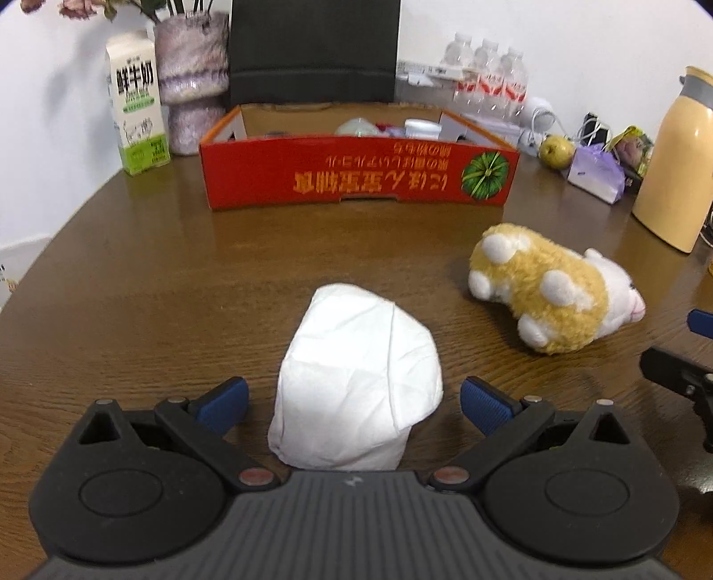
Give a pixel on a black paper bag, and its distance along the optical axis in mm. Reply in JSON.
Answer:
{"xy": [311, 48], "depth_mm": 390}

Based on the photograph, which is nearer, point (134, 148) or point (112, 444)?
point (112, 444)

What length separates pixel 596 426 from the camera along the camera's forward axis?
71 mm

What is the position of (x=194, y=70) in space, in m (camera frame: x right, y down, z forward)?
(-0.236, -0.333, 0.361)

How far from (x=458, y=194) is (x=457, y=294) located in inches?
6.20

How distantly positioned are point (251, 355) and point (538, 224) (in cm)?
32.4

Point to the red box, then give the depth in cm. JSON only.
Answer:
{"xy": [356, 174], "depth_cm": 30.2}

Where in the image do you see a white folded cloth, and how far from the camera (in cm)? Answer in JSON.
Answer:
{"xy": [356, 379], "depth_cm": 15.1}

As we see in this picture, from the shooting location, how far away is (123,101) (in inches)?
12.95

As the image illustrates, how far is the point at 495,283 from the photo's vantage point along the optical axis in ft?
0.655

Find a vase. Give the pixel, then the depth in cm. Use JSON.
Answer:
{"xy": [192, 84], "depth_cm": 37.7}

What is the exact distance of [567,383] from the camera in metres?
0.168

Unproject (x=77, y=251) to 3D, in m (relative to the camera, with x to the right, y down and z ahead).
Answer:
(-0.285, -0.047, 0.251)

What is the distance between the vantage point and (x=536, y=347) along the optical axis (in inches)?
6.93

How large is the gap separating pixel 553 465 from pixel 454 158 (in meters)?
0.307

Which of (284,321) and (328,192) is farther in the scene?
(328,192)

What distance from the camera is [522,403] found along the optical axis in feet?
0.318

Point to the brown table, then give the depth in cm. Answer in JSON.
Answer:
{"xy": [178, 277], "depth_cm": 22.6}

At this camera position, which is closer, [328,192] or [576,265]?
[576,265]

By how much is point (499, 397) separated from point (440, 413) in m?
0.054

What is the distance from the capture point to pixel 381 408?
0.141 m

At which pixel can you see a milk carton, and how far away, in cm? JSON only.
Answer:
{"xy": [137, 106], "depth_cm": 35.1}

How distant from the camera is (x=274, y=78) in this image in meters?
0.410
